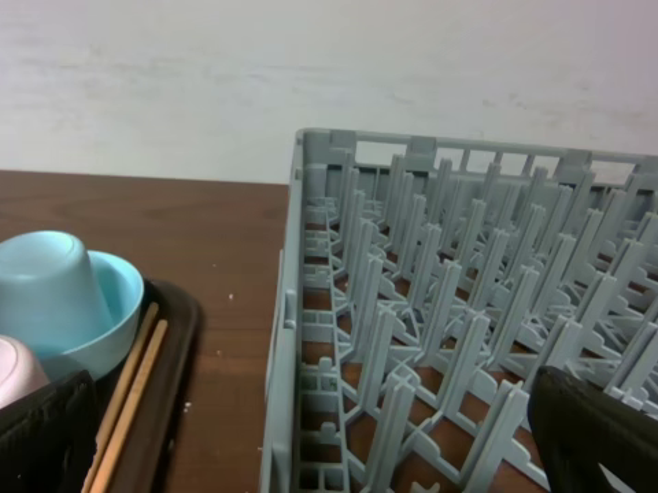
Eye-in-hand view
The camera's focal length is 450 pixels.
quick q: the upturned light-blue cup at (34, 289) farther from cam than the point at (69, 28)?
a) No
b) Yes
a)
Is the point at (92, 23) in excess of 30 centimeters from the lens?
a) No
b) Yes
b)
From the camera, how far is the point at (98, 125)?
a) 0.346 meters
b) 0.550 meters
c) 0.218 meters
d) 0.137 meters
b)
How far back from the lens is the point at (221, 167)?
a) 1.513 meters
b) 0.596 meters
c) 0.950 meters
b)
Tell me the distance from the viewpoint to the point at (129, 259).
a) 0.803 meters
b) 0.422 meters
b)
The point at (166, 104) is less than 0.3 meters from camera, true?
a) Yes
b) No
b)
